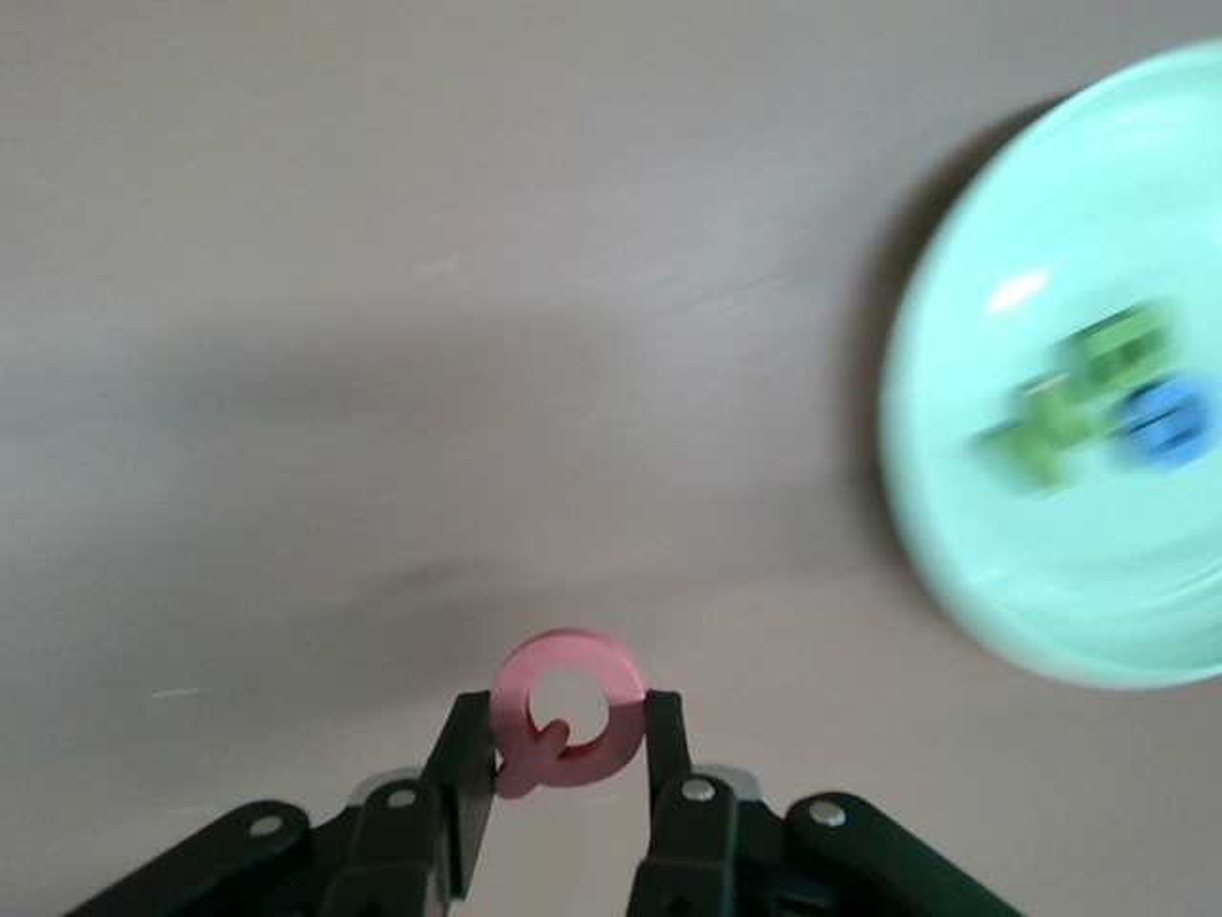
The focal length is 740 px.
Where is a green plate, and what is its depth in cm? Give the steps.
Position in the image: (1054, 371)
Edges: (1051, 111), (1051, 675)
Apparent span = 675 - 111 = 564 px
Actual span: about 18.0 cm
Depth = focal length * actual span / apparent span = 740 * 18.0 / 564 = 23.6 cm
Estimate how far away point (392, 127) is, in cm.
21.8
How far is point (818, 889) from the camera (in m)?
0.101
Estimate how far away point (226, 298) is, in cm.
22.2
